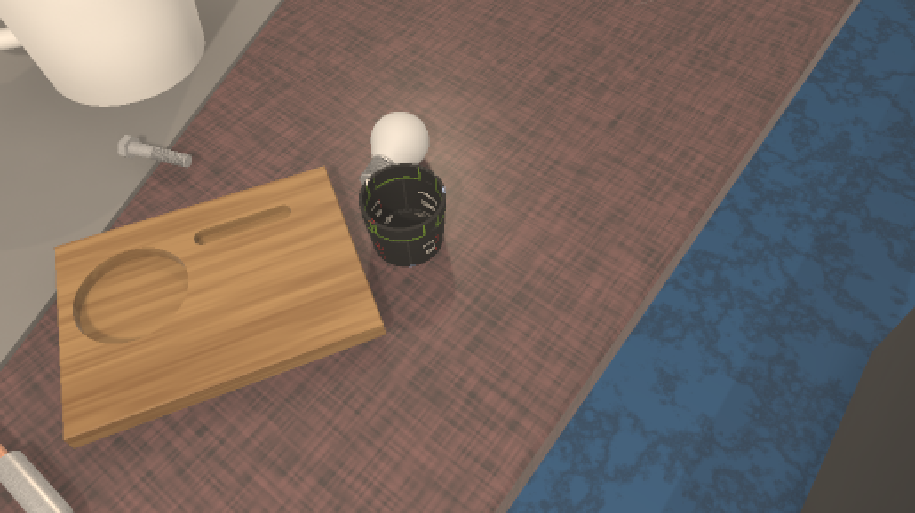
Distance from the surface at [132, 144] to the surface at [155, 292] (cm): 7.9
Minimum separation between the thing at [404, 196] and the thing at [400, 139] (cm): 0.3
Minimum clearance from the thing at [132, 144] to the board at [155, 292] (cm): 2.7
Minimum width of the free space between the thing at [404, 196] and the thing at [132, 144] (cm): 9.0
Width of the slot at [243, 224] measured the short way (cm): 0.8
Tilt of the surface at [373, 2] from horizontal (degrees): 0
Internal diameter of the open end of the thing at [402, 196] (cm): 3.1
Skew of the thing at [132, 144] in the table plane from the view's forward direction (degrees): 69
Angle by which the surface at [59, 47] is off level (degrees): 85
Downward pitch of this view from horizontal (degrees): 56
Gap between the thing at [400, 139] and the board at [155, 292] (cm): 1.2
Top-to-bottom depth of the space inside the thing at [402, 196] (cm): 2.5
